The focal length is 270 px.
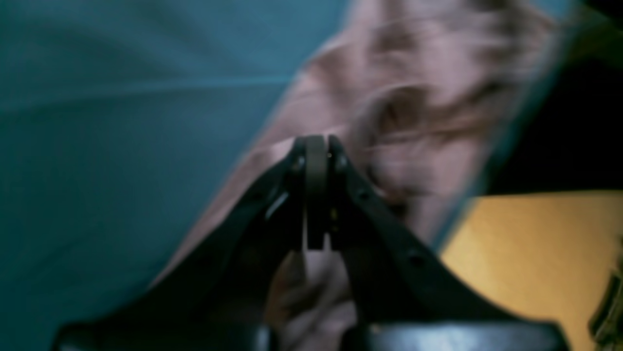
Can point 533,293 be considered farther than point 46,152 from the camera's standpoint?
Yes

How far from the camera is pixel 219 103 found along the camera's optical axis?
194 millimetres

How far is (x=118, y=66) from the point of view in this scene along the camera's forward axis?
180mm

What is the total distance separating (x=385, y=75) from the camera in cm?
21.6

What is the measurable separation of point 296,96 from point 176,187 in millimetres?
109

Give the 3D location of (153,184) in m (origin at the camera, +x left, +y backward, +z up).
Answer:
(0.110, -0.178, -0.004)

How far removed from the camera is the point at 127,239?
17.2 cm

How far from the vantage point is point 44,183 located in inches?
6.43

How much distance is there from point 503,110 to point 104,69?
1.088 ft

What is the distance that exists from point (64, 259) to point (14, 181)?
0.188 feet

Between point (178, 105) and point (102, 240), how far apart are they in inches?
3.99

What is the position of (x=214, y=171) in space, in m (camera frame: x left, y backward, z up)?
(0.073, -0.188, 0.005)

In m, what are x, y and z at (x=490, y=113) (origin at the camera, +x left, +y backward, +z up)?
(-0.164, -0.248, 0.061)

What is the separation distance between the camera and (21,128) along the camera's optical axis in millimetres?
163

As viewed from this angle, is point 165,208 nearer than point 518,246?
Yes

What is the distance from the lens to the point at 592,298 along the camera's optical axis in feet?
3.939

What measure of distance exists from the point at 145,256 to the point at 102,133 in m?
0.086

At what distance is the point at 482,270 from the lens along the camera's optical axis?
3.582ft

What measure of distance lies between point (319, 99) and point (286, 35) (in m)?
0.059

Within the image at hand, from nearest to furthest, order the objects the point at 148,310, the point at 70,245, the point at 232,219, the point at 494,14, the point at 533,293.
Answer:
1. the point at 148,310
2. the point at 232,219
3. the point at 70,245
4. the point at 494,14
5. the point at 533,293

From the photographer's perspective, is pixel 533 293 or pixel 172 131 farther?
pixel 533 293

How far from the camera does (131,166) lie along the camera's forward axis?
0.176m

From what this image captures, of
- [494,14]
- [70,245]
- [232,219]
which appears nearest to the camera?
[232,219]
